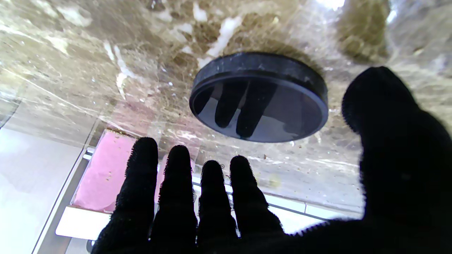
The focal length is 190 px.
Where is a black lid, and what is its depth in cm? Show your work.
Location: (259, 101)
Opposite edges: (191, 91), (327, 103)
Size in pixels = sqrt((327 - 191)^2 + (103 - 91)^2) = 137 px
Actual size: about 7.5 cm
Distance from the camera = focal length * actual size / size in pixels = 190 * 7.5 / 137 = 10.4 cm
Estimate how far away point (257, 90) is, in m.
0.101
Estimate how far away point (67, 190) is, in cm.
55.0
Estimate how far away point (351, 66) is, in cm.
9.3
